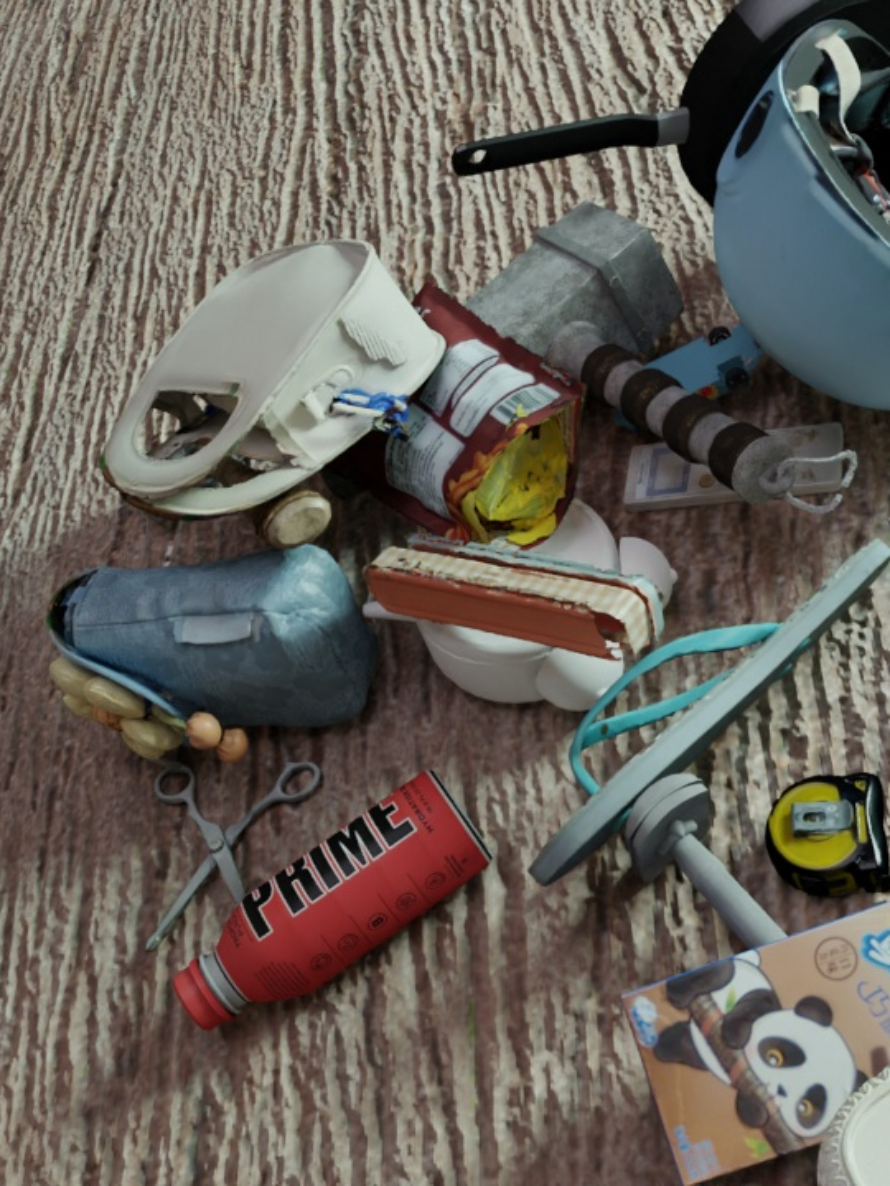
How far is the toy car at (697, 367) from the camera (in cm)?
99.0
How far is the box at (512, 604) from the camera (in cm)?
80.2
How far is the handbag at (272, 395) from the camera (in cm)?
90.9
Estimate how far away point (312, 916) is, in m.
0.775
